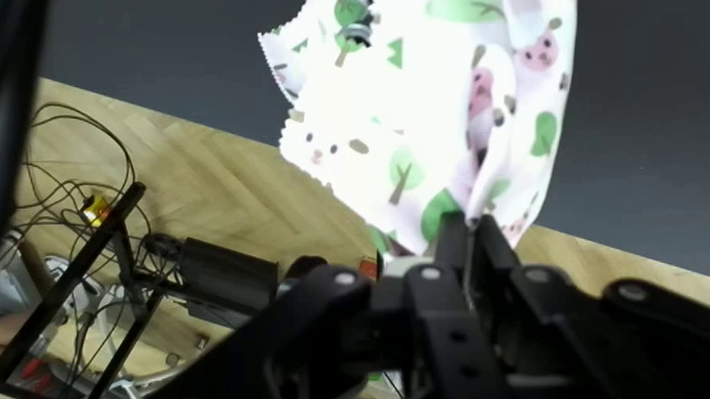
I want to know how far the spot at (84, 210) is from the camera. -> 218.4 cm
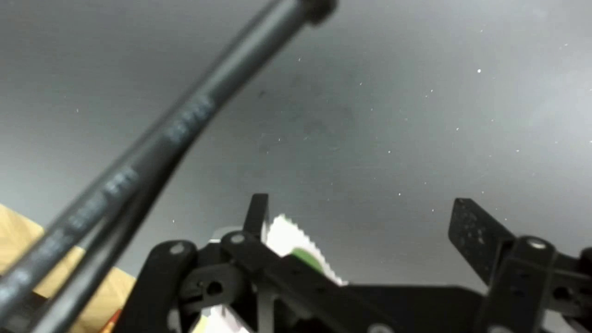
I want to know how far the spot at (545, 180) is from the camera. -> 37.7 cm
